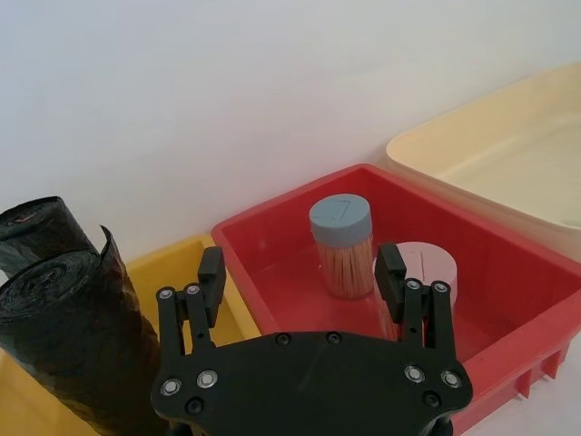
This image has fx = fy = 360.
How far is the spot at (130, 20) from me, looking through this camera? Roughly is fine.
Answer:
approx. 10 inches
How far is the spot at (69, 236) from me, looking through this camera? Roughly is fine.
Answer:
approx. 9 inches
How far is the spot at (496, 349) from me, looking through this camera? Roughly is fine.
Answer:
approx. 7 inches
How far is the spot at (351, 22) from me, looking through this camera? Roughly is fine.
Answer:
approx. 14 inches
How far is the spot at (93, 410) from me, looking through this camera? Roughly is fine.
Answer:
approx. 7 inches
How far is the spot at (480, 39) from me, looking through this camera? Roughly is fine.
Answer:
approx. 17 inches
